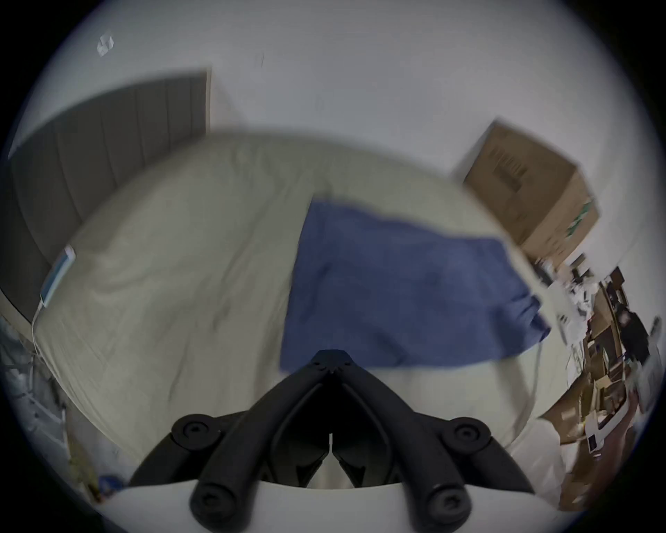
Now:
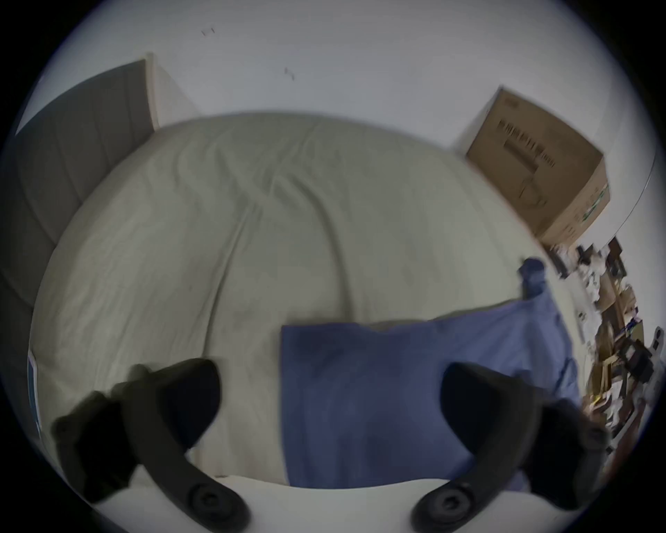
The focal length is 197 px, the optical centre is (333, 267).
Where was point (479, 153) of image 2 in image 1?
[474, 179]
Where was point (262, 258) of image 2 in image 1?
[290, 209]
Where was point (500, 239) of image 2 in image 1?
[468, 236]
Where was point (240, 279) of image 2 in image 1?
[276, 215]
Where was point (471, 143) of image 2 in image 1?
[470, 171]
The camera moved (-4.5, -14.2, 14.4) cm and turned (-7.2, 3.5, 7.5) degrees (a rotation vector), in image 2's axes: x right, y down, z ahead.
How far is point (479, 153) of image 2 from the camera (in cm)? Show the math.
In image 1: (474, 179)
Lens distortion: too large to triangulate
Depth by eye ≈ 71.1 cm
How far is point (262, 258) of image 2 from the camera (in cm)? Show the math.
In image 1: (290, 209)
Lens distortion: small
Corrected for the turn = (290, 209) rotated by (7.2, -3.5, -7.5) degrees = (266, 187)
Parallax in y = 187 − 258 = -71 px
Pixels from centre = 187 − 267 = -80 px
Depth = (focal length × move down − pixels from centre × move ahead) ÷ parallax = (197 × (-14.2) − (-80) × 14.4) ÷ (-71) = (-2797.4 − (-1152)) ÷ (-71) = -1645.4 ÷ (-71) = 23.2 cm
